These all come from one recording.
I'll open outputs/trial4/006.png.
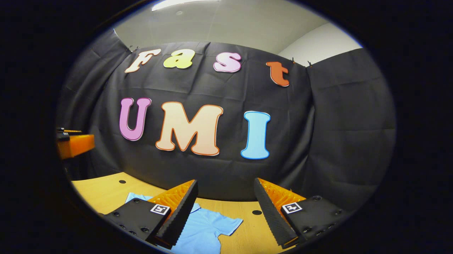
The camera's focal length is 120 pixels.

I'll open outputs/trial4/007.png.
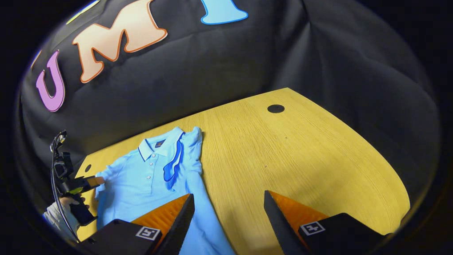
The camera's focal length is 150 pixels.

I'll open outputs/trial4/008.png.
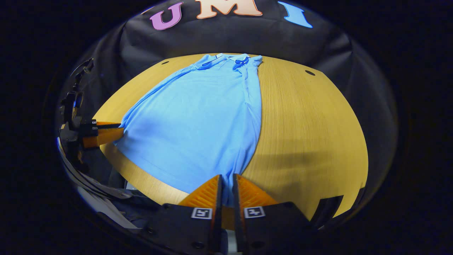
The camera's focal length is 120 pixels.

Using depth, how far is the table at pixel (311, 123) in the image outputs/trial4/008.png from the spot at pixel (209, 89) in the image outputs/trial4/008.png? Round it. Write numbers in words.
Twenty-seven centimetres
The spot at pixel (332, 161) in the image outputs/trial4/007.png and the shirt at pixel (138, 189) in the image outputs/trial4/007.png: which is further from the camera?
The shirt at pixel (138, 189) in the image outputs/trial4/007.png
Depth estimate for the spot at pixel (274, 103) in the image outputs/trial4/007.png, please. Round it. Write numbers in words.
Forty-seven centimetres
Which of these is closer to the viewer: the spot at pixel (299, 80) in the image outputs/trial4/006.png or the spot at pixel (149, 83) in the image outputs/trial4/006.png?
The spot at pixel (149, 83) in the image outputs/trial4/006.png
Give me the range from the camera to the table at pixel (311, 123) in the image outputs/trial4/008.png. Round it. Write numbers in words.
Nineteen centimetres
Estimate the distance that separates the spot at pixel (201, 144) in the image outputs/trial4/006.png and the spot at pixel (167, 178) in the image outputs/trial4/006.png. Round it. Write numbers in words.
Thirty-three centimetres
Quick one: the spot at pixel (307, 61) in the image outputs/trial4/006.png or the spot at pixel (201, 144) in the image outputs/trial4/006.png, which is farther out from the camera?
The spot at pixel (307, 61) in the image outputs/trial4/006.png
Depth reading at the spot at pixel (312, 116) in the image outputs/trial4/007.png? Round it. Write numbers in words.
Thirty-six centimetres
